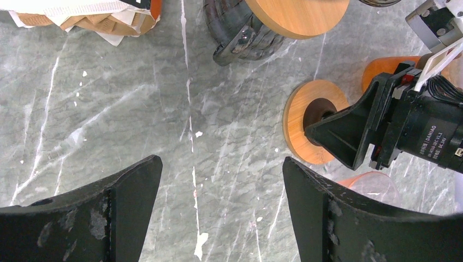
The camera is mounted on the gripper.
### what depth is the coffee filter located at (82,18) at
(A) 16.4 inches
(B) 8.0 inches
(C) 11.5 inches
B

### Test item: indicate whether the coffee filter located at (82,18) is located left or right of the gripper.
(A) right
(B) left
B

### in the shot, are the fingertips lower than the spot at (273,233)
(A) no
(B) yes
A

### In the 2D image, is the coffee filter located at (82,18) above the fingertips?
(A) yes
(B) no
A

